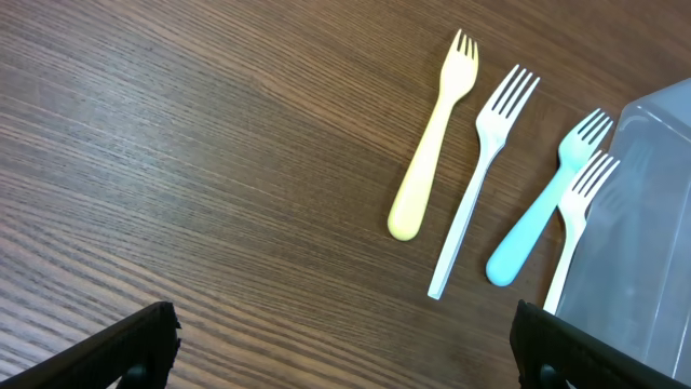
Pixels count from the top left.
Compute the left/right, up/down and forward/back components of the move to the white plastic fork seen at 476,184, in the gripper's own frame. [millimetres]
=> 91 mm to the right; 29 mm down; 153 mm forward
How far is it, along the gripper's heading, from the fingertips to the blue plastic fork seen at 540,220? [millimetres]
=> 145 mm
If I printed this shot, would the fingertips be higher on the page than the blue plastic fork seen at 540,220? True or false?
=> false
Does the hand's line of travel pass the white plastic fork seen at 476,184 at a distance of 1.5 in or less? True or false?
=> false
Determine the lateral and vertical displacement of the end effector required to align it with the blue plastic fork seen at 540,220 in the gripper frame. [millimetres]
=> 139 mm to the right; 54 mm down
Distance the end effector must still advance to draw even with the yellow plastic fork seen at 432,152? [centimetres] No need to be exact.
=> 15 cm
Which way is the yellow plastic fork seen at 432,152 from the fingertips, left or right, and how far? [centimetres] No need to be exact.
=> 6 cm to the right
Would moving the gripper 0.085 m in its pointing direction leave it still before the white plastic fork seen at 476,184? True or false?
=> true
